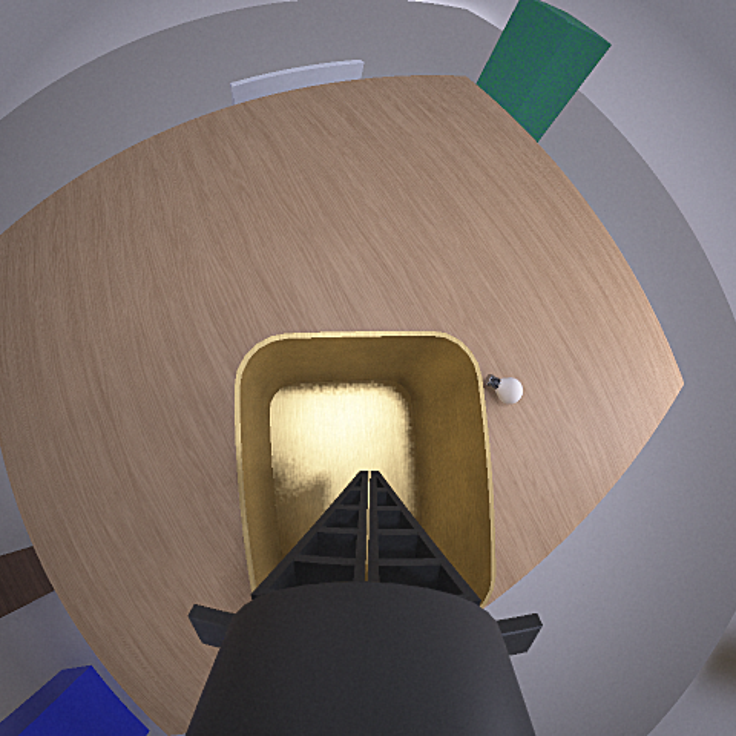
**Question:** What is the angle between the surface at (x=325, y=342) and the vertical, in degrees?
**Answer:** 2

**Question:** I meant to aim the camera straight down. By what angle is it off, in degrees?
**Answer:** 16

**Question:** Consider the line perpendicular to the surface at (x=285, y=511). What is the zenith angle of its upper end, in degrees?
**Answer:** 0

